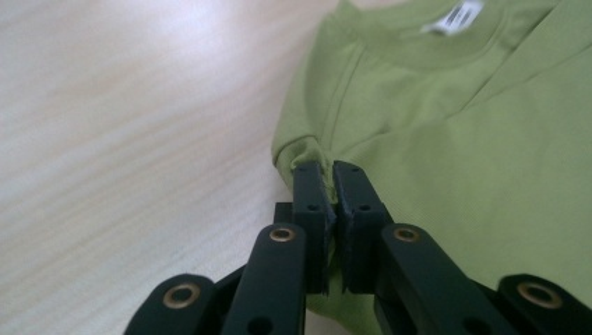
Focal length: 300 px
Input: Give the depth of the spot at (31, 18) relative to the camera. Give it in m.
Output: 0.202 m from the camera.
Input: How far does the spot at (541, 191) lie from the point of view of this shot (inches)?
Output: Around 6.2 in.
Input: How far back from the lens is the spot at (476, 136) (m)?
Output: 0.171 m from the camera.
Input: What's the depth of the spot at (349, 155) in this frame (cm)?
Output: Roughly 15.5 cm.
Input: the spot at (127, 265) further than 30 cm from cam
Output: no
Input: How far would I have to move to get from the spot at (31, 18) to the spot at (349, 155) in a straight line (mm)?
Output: approx 229 mm
